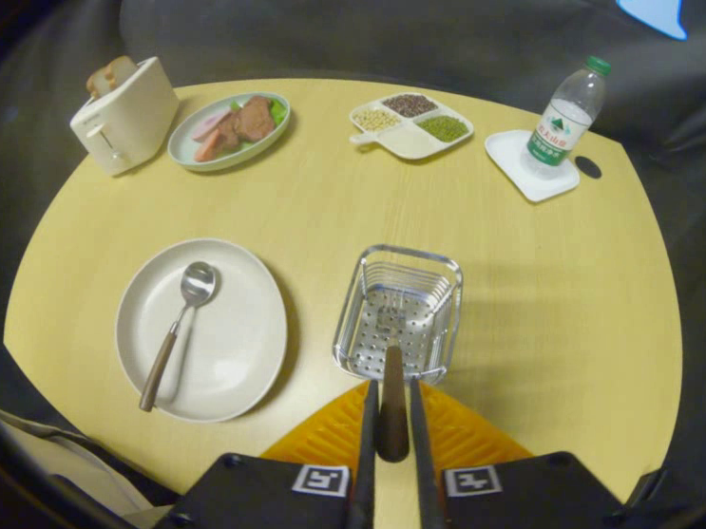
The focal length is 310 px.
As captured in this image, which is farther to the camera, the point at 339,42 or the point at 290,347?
the point at 339,42

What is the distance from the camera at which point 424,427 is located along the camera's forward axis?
95mm

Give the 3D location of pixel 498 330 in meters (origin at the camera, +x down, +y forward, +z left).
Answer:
(0.078, 0.285, -0.145)

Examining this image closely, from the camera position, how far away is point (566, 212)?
0.350m

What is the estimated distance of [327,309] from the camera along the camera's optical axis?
0.312m

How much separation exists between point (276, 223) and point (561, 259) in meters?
0.352

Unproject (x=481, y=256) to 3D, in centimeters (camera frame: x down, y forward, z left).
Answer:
(-1.0, 32.8, -14.3)

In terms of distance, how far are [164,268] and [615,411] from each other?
0.557 m

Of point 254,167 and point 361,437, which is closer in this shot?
point 361,437

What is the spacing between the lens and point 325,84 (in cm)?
54.4

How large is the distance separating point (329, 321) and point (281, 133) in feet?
1.170

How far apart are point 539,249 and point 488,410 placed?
22.3 cm

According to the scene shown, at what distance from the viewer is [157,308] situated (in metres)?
0.311

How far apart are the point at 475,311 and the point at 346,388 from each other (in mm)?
156

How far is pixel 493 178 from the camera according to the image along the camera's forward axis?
38.6cm

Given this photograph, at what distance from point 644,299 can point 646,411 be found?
179mm

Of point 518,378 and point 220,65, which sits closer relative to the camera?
point 518,378

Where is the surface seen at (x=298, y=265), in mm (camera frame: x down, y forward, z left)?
(1, 339, 60)

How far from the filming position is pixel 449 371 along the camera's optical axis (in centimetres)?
27.0

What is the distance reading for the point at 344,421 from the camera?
0.104 metres

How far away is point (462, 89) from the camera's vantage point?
1.809 feet

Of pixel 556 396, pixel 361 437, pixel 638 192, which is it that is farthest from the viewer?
pixel 638 192

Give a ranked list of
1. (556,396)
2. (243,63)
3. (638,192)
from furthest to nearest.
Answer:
1. (243,63)
2. (638,192)
3. (556,396)
